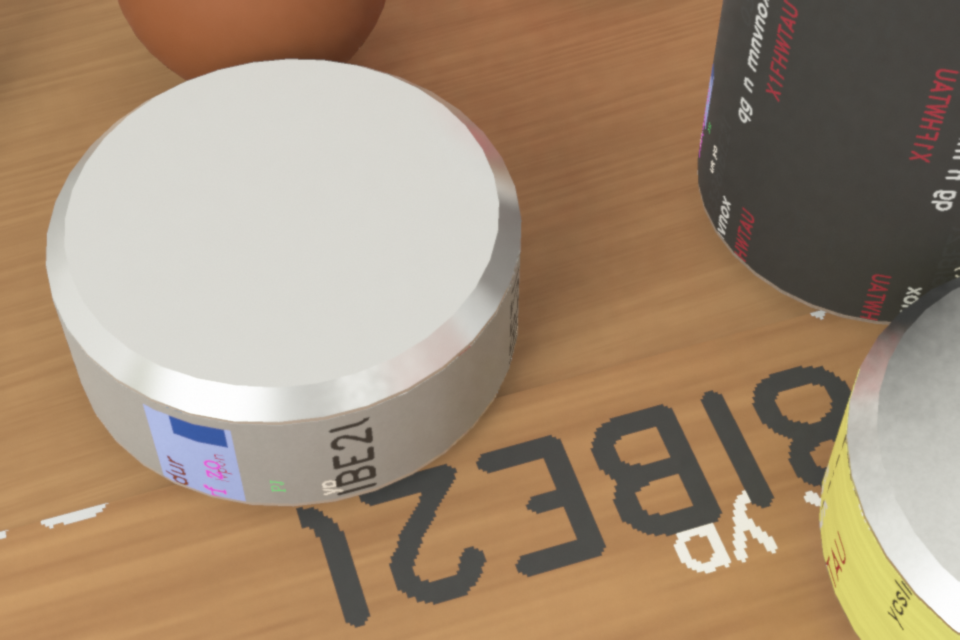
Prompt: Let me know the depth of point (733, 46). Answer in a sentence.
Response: The camera is separated from point (733, 46) by 291 millimetres.

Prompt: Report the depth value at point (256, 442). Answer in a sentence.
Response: From where the picture was taken, point (256, 442) is about 269 millimetres away.

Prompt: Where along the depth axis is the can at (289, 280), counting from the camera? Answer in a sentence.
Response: The picture puts the can at (289, 280) at a depth of 276 millimetres.

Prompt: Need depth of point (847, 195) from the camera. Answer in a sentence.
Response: From the look of it, point (847, 195) is 286 millimetres from the camera.

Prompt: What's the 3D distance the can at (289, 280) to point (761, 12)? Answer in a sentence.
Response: Point (761, 12) lies at a distance from the can at (289, 280) of about 93 millimetres.

